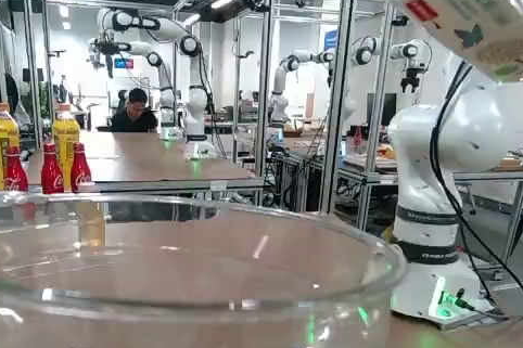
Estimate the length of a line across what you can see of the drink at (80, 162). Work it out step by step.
Physical size ≈ 10.3 cm
Edges: (80, 143), (80, 183)
Size in the image = 183 - 143 = 40 px
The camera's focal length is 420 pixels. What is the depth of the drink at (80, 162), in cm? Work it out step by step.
Distance = focal length · physical size / size in the image = 420 · 10.3 / 40 = 108.2 cm
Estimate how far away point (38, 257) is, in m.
0.207
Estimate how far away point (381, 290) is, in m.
0.110
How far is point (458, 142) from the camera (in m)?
0.689
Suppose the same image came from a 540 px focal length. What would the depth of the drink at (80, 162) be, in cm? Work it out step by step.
Distance = focal length · physical size / size in the image = 540 · 10.3 / 40 = 139.1 cm
